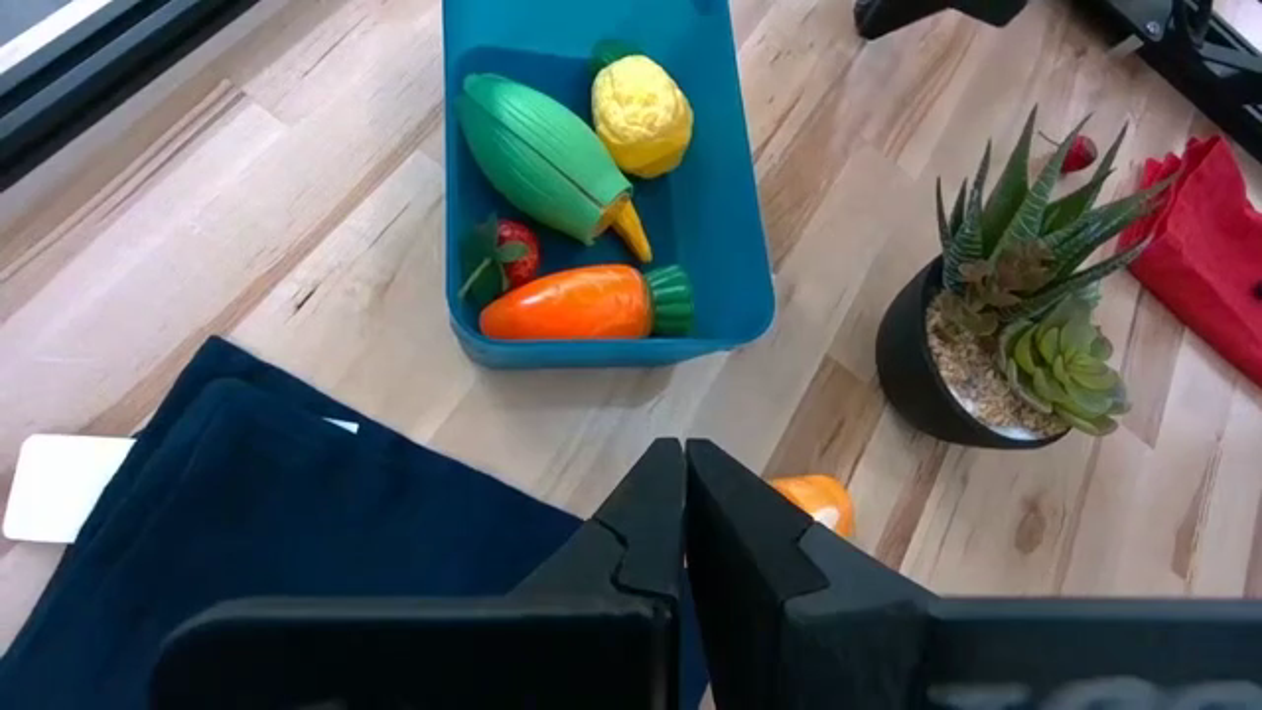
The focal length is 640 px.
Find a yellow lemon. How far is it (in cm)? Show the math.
Position in the image: (641, 111)
Endpoints: (610, 66), (674, 166)
Size in the image = sqrt((674 - 610)^2 + (166 - 66)^2) = 119 px
True size ≈ 5.3 cm
Depth = focal length * true size / size in the image = 640 * 5.3 / 119 = 28.5 cm
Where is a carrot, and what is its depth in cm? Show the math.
Position in the image: (602, 302)
Endpoints: (495, 301), (691, 301)
Size in the image = 691 - 495 = 196 px
True size ≈ 8.2 cm
Depth = focal length * true size / size in the image = 640 * 8.2 / 196 = 26.8 cm
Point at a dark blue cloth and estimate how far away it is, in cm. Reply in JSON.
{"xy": [261, 503], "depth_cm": 23.2}
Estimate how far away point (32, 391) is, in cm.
22.7
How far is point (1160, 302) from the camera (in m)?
0.434
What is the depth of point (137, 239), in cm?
24.9
